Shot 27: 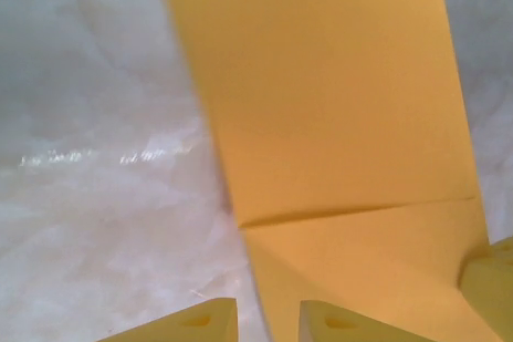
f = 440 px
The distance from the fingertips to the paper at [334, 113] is 8 centimetres.
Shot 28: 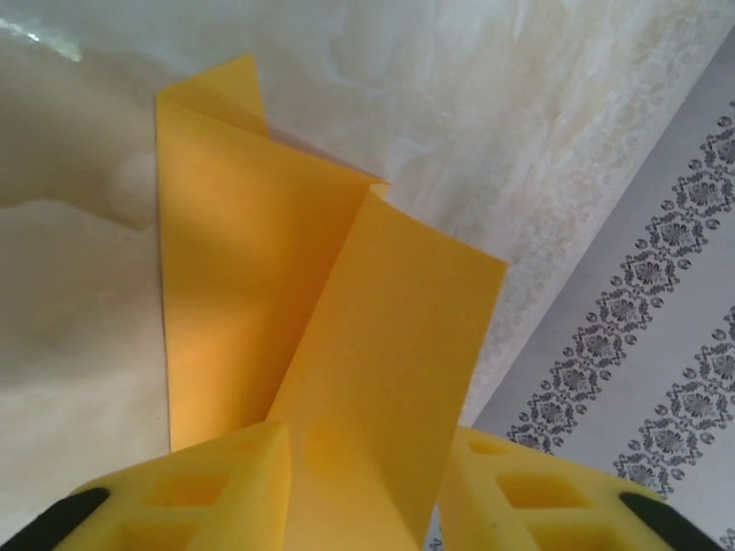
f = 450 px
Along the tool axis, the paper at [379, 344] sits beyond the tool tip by 1 centimetre.
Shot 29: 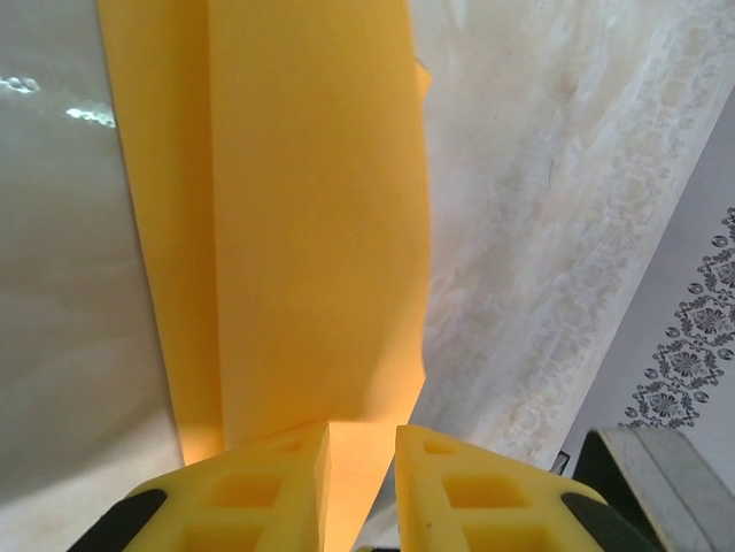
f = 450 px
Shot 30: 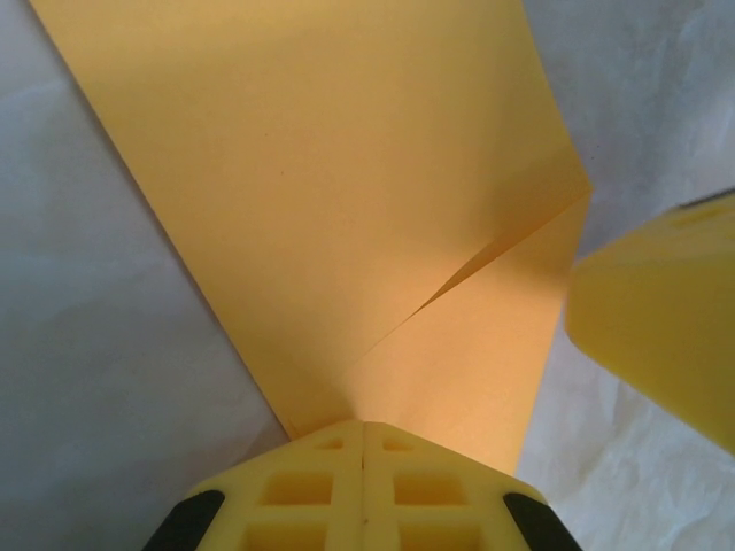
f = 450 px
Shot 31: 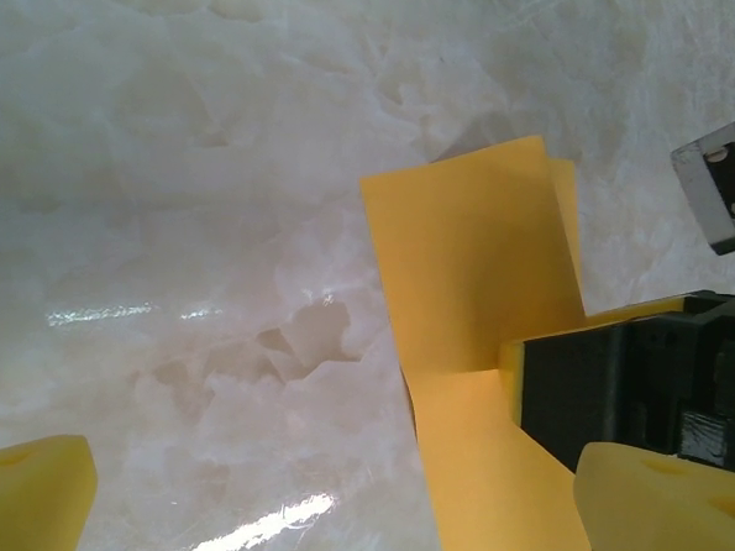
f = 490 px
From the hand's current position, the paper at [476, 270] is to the right.
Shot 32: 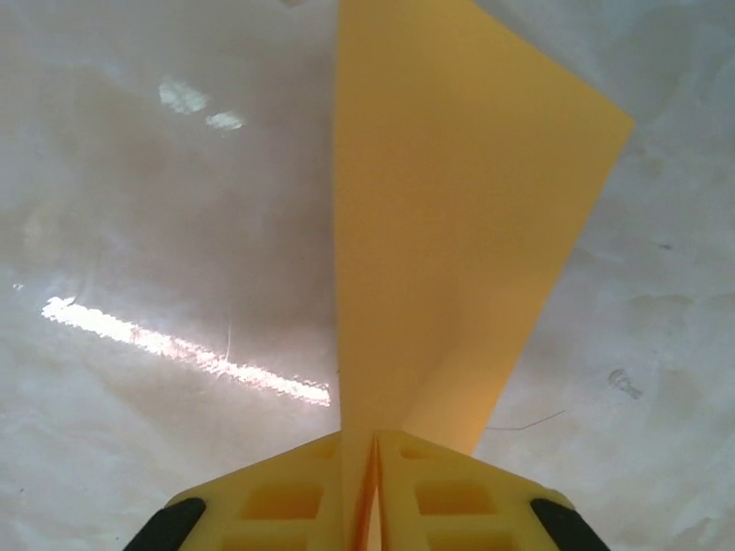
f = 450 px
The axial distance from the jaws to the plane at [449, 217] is 4 centimetres.
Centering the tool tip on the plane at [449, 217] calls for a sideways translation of 2 centimetres to the right.
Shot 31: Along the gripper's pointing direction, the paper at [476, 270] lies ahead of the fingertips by 14 centimetres.
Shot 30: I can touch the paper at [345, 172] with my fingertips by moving 0 centimetres to the left, 5 centimetres up and 2 centimetres forward.
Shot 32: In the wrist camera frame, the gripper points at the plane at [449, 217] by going up.
